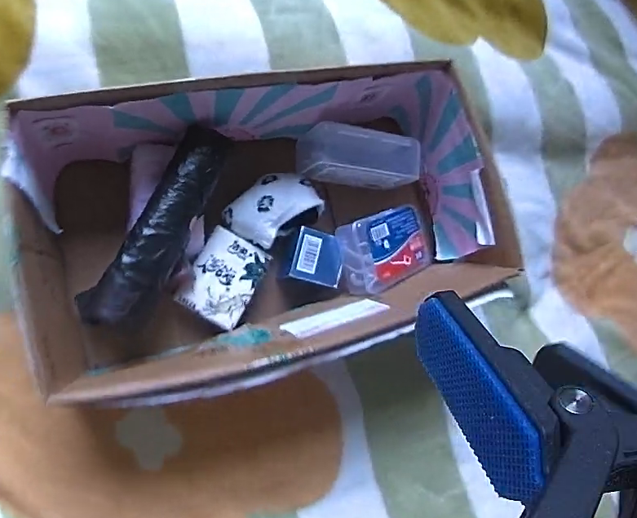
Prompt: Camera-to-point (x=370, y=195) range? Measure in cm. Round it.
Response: 42 cm.

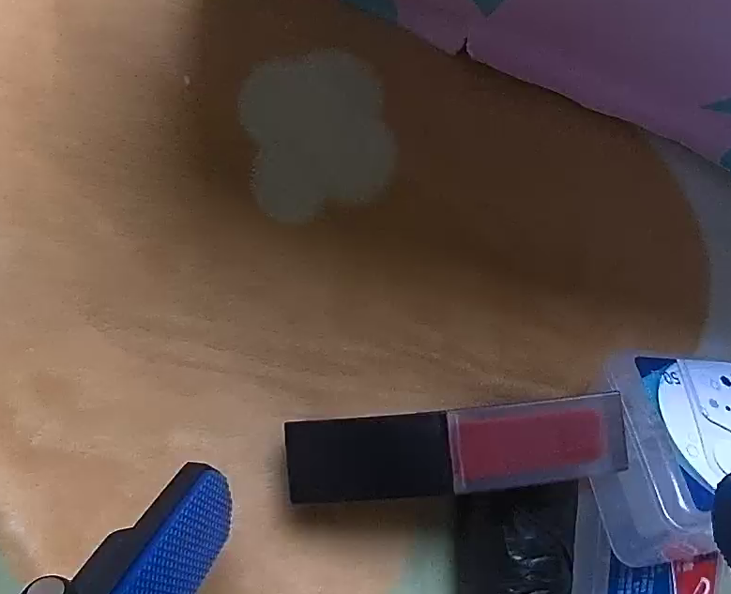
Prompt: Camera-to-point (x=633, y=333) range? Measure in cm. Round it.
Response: 17 cm.

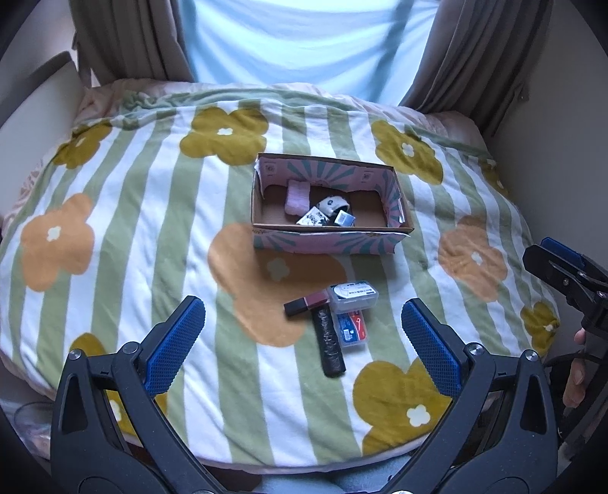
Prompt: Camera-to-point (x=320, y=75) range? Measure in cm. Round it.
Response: 93 cm.

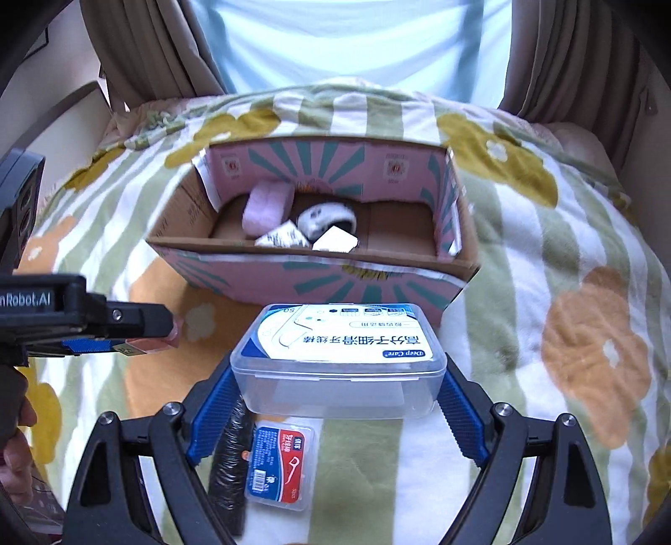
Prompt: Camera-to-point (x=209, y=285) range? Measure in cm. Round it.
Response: 27 cm.

